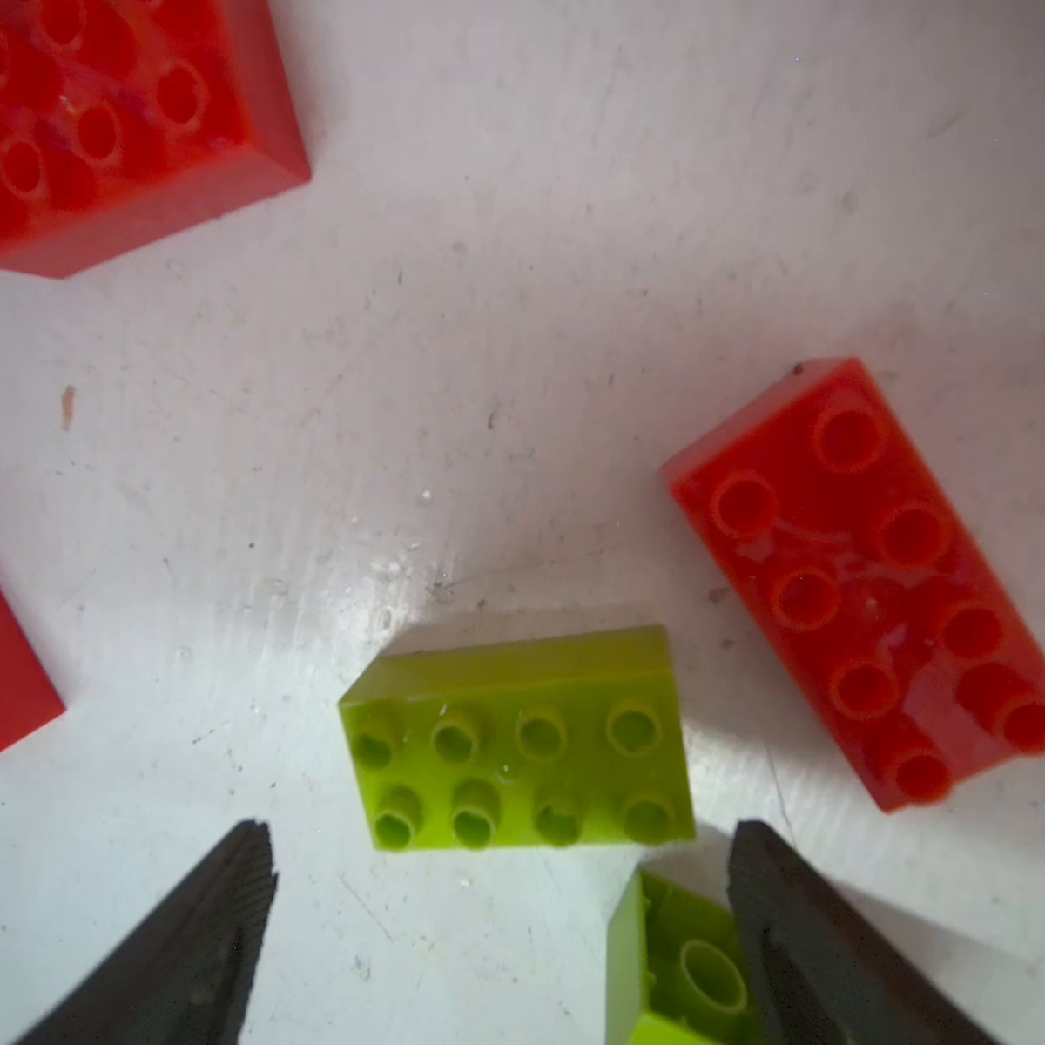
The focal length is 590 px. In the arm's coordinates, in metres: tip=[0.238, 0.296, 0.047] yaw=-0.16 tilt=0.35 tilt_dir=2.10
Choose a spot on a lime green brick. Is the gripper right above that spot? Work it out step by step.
Lime green brick: at (517, 742)
Spot straight below the gripper: (506, 790)
Gap right in the image ~ 0.002 m
Gap up in the image ~ 0.011 m
Image right, in the arm's axes = (cos(yaw), sin(yaw)) = (cos(-0.16), sin(-0.16)) = (0.987, -0.159)
Image up, in the arm's axes = (-sin(yaw), cos(yaw)) = (0.159, 0.987)
Move = gap right * image right + gap up * image up = 0.002 * (0.987, -0.159) + 0.011 * (0.159, 0.987) = (0.004, 0.011) m
Goal = tip + move = (0.238, 0.296) + (0.004, 0.011) = (0.242, 0.307) m
Length of the move = sqrt(0.004**2 + 0.011**2) = 0.012 m
Lined up (within 0.02 m)? 0.012 < 0.02, so yes
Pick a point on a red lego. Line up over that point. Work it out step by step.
Red lego: at (813, 502)
Spot straight below the gripper: (506, 790)
Gap right in the image ~ 0.047 m
Gap up in the image ~ 0.052 m
Image right, in the arm's axes = (cos(yaw), sin(yaw)) = (cos(-0.16), sin(-0.16)) = (0.987, -0.159)
Image up, in the arm's axes = (-sin(yaw), cos(yaw)) = (0.159, 0.987)
Move = gap right * image right + gap up * image up = 0.047 * (0.987, -0.159) + 0.052 * (0.159, 0.987) = (0.055, 0.044) m
Goal = tip + move = (0.238, 0.296) + (0.055, 0.044) = (0.293, 0.340) m
Length of the move = sqrt(0.055**2 + 0.044**2) = 0.070 m
Lined up before moving (within 0.02 m)? 0.070 >= 0.02, so no
